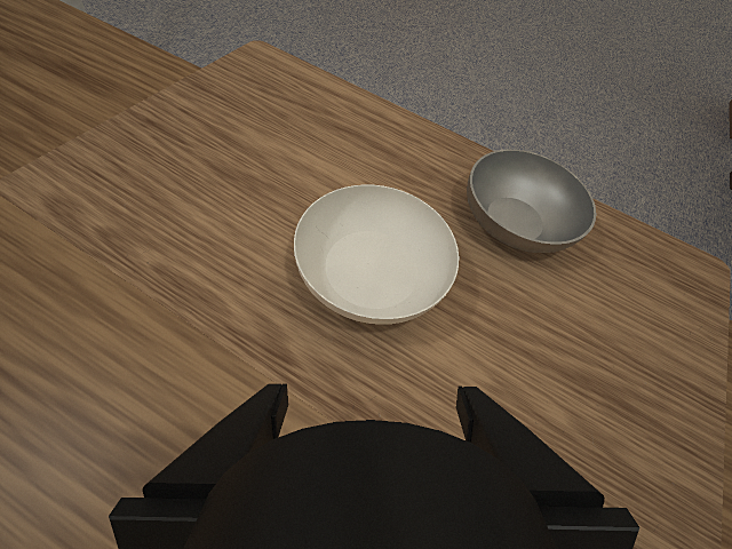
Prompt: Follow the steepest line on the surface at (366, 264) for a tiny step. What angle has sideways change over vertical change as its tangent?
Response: 90 deg

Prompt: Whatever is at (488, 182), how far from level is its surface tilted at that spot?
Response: 37 deg

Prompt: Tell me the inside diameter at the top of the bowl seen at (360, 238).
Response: 5.5 inches

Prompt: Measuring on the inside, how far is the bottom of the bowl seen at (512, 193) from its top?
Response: 1.6 inches

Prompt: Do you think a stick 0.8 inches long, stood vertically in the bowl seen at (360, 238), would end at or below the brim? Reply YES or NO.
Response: YES

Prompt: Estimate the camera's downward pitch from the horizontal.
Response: 56 deg

